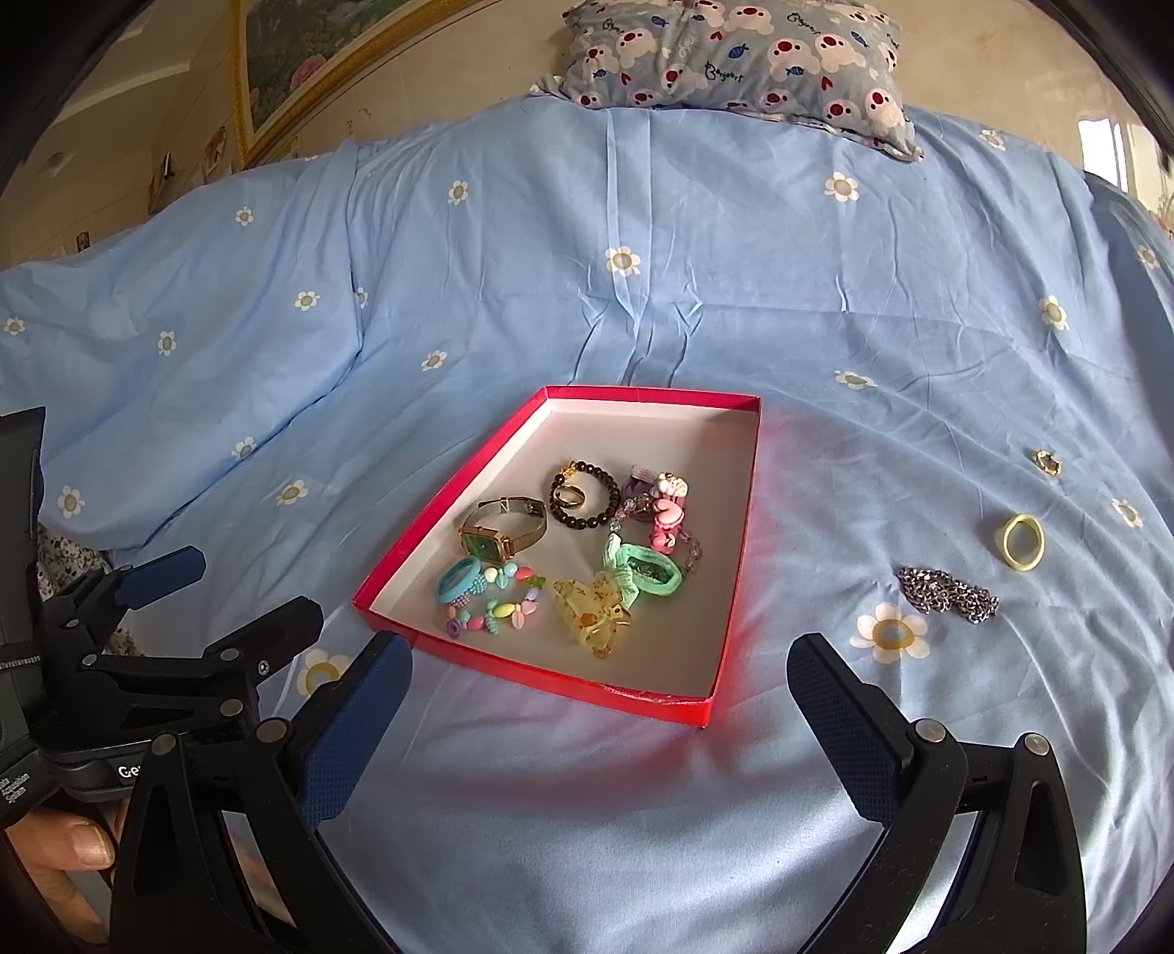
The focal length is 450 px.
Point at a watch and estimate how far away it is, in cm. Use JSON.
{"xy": [495, 548], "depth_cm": 28.3}
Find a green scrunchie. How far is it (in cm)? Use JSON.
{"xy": [633, 577], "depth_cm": 24.4}
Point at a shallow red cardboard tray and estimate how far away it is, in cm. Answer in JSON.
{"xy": [658, 697], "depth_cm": 17.6}
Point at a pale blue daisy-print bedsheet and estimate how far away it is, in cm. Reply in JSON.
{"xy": [263, 372], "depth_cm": 59.8}
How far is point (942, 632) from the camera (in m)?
0.188
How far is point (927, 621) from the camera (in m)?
0.197
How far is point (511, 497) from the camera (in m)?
0.329
